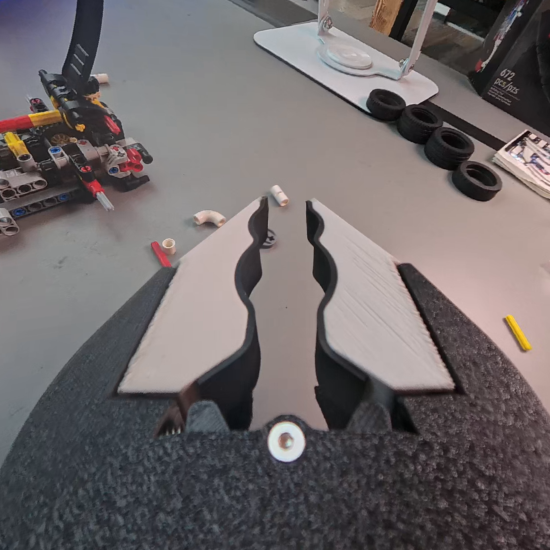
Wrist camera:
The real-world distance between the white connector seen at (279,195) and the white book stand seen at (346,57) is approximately 0.283 meters.
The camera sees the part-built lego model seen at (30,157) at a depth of 0.192 meters.
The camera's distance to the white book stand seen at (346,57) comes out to 0.384 meters.
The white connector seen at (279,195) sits 0.239 meters from the camera.
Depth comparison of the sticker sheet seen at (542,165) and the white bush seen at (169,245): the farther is the sticker sheet.
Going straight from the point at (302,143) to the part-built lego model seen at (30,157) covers 0.205 meters.
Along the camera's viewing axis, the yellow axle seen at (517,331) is 0.212 meters out.
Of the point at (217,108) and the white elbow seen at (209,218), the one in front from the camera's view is the white elbow seen at (209,218).
